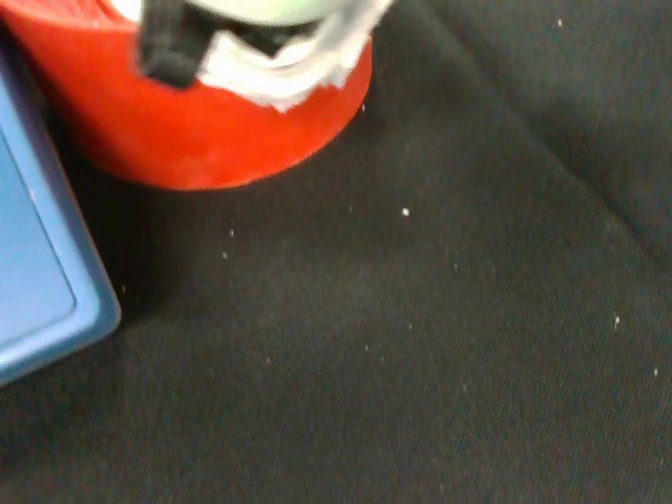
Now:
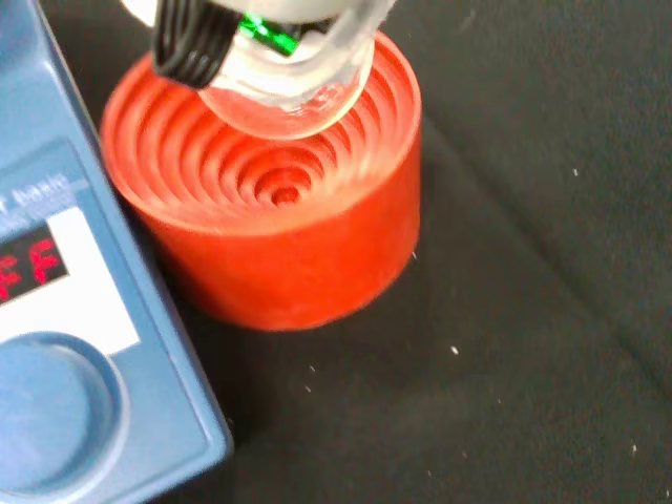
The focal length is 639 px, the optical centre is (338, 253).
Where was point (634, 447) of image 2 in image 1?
[617, 320]
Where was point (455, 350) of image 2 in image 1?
[406, 211]
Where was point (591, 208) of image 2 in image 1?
[576, 57]
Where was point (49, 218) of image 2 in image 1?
out of view
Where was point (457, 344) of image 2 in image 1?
[409, 206]
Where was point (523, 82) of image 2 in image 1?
out of view
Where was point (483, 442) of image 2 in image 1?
[434, 313]
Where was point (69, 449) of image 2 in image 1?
out of view
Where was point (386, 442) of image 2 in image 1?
[316, 314]
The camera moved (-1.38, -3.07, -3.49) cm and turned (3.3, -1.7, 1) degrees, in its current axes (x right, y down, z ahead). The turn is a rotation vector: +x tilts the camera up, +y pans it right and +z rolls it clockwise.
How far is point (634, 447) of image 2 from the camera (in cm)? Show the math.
Match in image 1: (617, 320)
Lens distortion: small
Corrected for the turn = (617, 320) rotated by (-3.3, 1.7, -1) degrees = (644, 353)
Disparity in y = 353 - 447 = -94 px
Pixels from centre = 353 - 253 = 100 px
Depth = (focal length * move down - pixels from centre * move ahead) / disparity = (639 * (-3.07) - 100 * (-3.49)) / (-94) = (-1961.73 - (-349)) / (-94) = -1612.73 / (-94) = 17.2 cm
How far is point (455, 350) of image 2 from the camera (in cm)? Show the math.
Match in image 1: (406, 211)
Lens distortion: small
Corrected for the turn = (406, 211) rotated by (-3.3, 1.7, -1) degrees = (425, 246)
Disparity in y = 246 - 350 = -104 px
Pixels from centre = 246 - 253 = -7 px
Depth = (focal length * move down - pixels from centre * move ahead) / disparity = (639 * (-3.07) - (-7) * (-3.49)) / (-104) = (-1961.73 - 24.43) / (-104) = -1986.16 / (-104) = 19.1 cm
